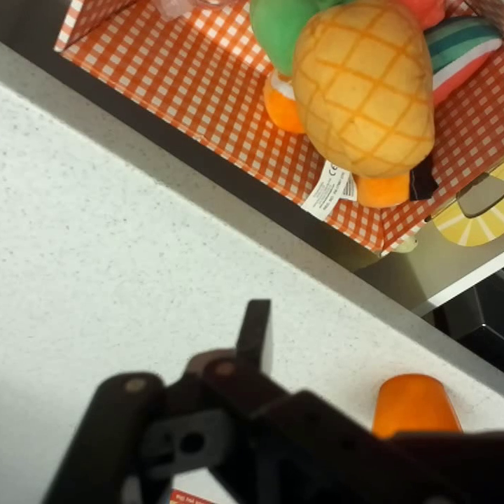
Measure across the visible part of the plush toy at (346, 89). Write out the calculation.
Physical size ~ 7.4 cm
Edges: (294, 92), (431, 85)
Apparent size = sqrt((431 - 294)**2 + (92 - 85)**2) = 137 px
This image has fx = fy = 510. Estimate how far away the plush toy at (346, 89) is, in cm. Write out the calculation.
Depth = focal length * physical size / apparent size = 510 * 7.4 / 137 = 27.5 cm
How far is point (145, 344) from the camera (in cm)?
38.1
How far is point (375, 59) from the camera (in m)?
0.258
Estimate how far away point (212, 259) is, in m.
0.314
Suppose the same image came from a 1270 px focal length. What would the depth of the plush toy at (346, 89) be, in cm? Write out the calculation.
Depth = focal length * physical size / apparent size = 1270 * 7.4 / 137 = 68.6 cm
